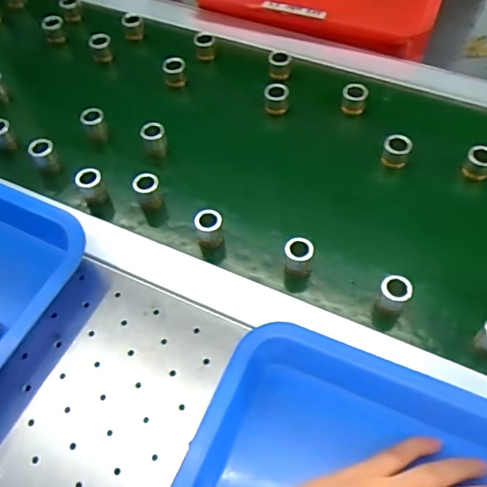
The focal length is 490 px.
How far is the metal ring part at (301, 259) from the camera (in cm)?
43.4
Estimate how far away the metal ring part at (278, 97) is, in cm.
54.8
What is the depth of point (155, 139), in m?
0.505
